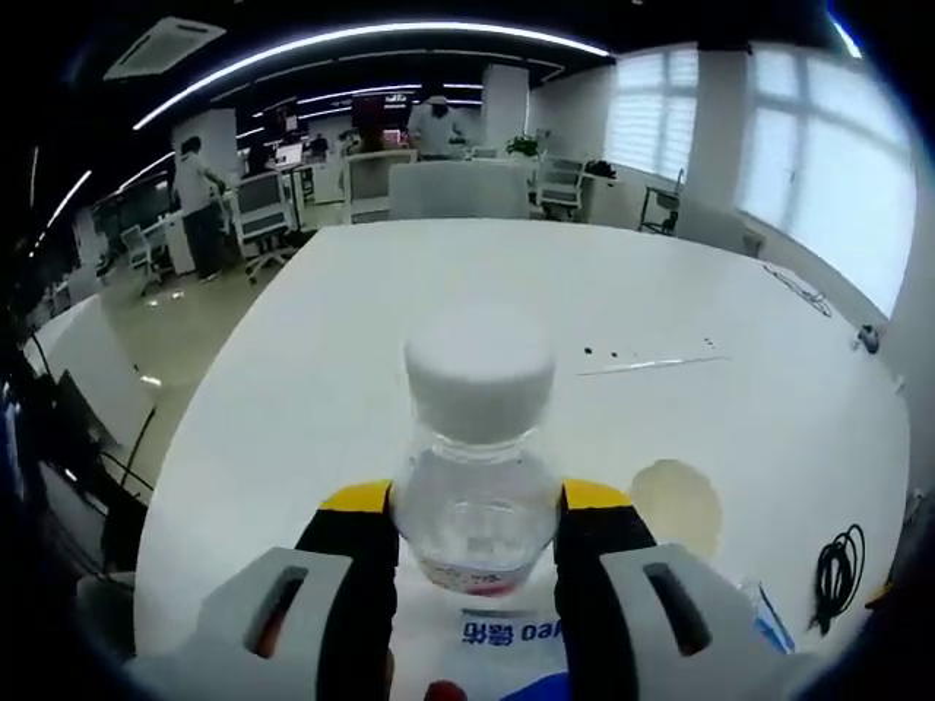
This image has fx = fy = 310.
Question: To get the white cap @ (479, 387) sharp after focusing on the paper cup, would the focus have to move closer in? Answer in JSON.
Answer: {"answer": "yes"}

Question: Moving at the same steady speed straight from the camera, which could the gripper reach first, the paper cup or the white cap @ (479, 387)? Answer in JSON.
Answer: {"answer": "the white cap"}

Question: If the paper cup is to end up where the white cap @ (479, 387) is now, must it go left or right in the camera view? Answer in JSON.
Answer: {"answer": "left"}

Question: To bring the white cap @ (479, 387) into the middle of the view after focusing on the paper cup, should I tell the operator to pan left or right? Answer in JSON.
Answer: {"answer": "left"}

